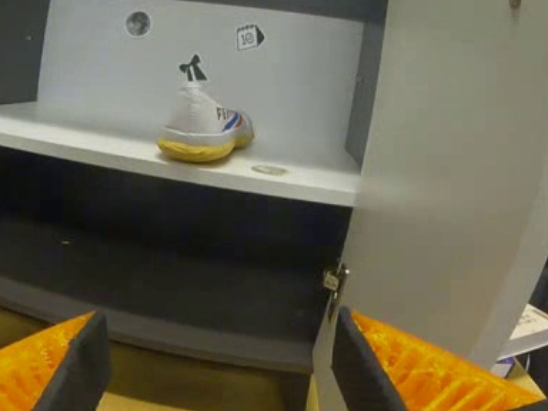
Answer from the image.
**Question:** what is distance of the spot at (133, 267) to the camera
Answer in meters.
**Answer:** about 0.523 meters

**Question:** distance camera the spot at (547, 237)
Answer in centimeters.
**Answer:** about 13.8 centimeters

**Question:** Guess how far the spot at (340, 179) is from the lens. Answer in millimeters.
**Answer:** about 451 millimeters

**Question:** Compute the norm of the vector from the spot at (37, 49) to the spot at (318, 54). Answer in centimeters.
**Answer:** about 42.7 centimeters

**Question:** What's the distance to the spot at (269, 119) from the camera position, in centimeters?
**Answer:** about 65.1 centimeters

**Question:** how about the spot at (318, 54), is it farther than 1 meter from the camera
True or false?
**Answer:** false

